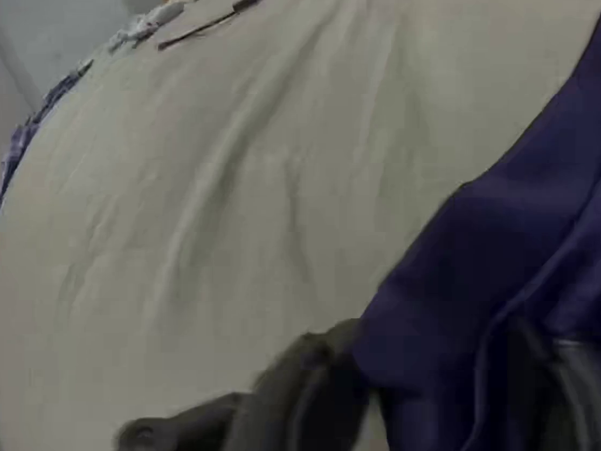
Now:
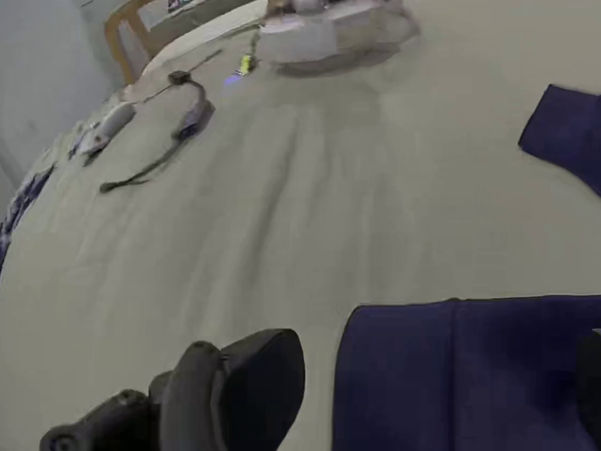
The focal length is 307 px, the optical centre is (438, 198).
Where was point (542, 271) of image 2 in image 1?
[497, 45]
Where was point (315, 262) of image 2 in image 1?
[352, 38]
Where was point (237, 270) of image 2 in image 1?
[295, 47]
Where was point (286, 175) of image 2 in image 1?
[334, 10]
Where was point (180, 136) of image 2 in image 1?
[239, 6]
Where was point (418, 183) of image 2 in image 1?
[425, 11]
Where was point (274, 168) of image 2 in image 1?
[325, 8]
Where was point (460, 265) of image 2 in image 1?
[444, 39]
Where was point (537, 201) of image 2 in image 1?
[501, 23]
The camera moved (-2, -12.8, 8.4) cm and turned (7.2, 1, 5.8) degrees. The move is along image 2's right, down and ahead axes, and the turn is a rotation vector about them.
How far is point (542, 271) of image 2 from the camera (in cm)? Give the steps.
In image 1: (497, 45)
Lens distortion: too large to triangulate
Estimated depth: about 14.2 cm
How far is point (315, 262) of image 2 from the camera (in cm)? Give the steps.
In image 1: (352, 38)
Lens distortion: too large to triangulate
Estimated depth: about 15.2 cm
